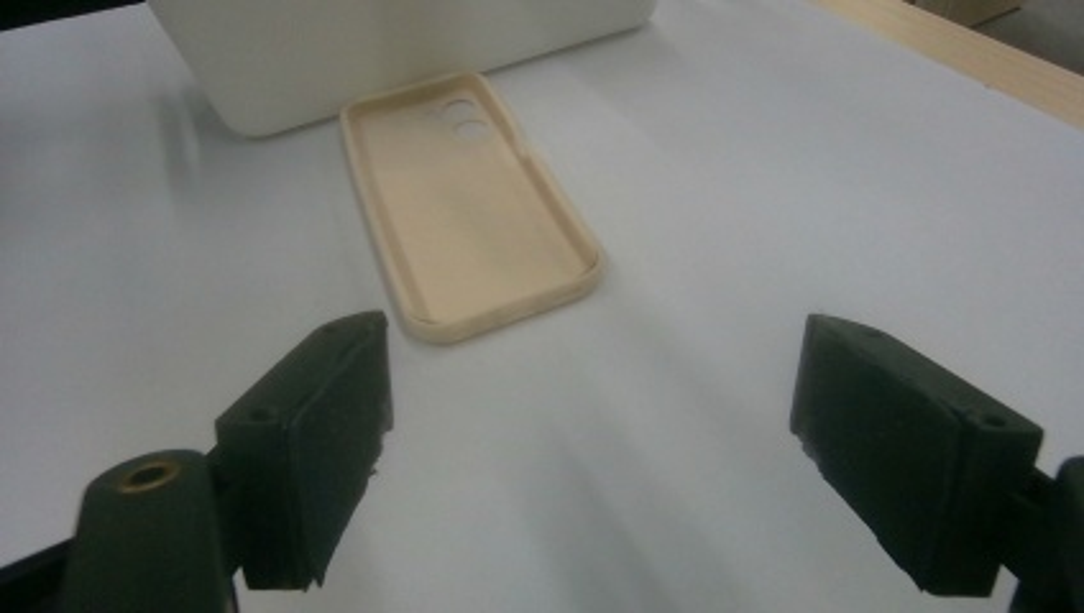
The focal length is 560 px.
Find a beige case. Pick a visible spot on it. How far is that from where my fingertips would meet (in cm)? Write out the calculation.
Where the fingertips would meet: at (585, 338), depth ≈ 11.2 cm
Beige case: at (492, 254), depth ≈ 23.6 cm
Ahead = object depth - fingertip depth = 23.6 - 11.2 = 12.4 cm
Right of the fingertips ≈ -3.0 cm
Down from the fingertips ≈ -2.9 cm
Straight-line distance = sqrt(ahead^2 + right^2 + down^2) = sqrt(12.4^2 + (-3.0)^2 + (-2.9)^2) = 13.1 cm
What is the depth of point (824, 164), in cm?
26.4
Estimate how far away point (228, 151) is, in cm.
28.9
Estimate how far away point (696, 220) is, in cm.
24.4
